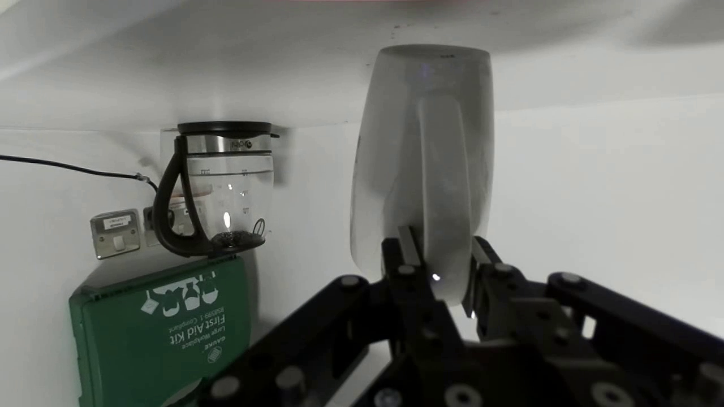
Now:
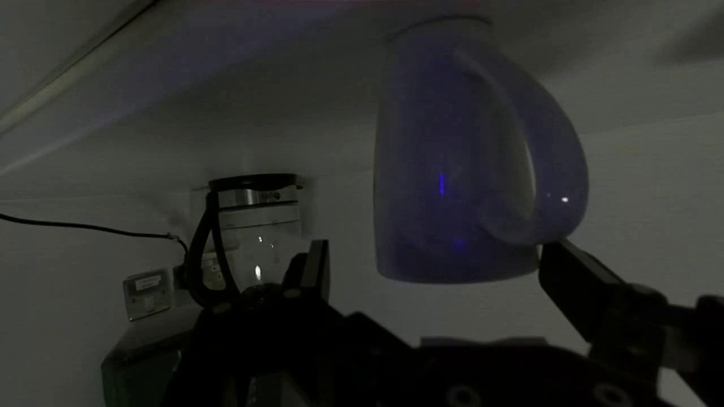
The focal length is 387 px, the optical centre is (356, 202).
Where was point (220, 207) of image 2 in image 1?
[189, 152]
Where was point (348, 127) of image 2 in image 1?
[308, 85]
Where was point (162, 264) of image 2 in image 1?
[131, 204]
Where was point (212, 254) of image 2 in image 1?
[182, 199]
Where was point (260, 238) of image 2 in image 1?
[230, 186]
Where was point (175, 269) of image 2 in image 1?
[146, 210]
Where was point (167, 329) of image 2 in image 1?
[137, 269]
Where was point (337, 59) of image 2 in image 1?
[269, 20]
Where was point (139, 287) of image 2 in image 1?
[107, 226]
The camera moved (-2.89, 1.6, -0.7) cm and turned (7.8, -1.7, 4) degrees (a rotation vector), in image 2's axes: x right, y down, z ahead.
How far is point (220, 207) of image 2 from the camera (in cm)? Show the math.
Same point in image 1: (189, 152)
Lens distortion: small
Corrected for the turn = (189, 152) rotated by (-7.8, 1.7, -4) degrees = (202, 216)
Parallax in x = 202 - 220 = -18 px
Pixels from centre = 202 - 356 = -154 px
Depth = (focal length · move right - pixels from centre · move ahead) / parallax = (387 · (-2.89) - (-154) · (-0.7)) / (-18) = (-1118.43 - 107.8) / (-18) = -1226.23 / (-18) = 68.1 cm
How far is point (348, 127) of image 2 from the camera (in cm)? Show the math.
Same point in image 1: (308, 85)
Lens distortion: small
Corrected for the turn = (308, 85) rotated by (-7.8, 1.7, -4) degrees = (315, 144)
Parallax in x = 315 - 348 = -33 px
Pixels from centre = 315 - 356 = -41 px
Depth = (focal length · move right - pixels from centre · move ahead) / parallax = (387 · (-2.89) - (-41) · (-0.7)) / (-33) = (-1118.43 - 28.7) / (-33) = -1147.13 / (-33) = 34.8 cm
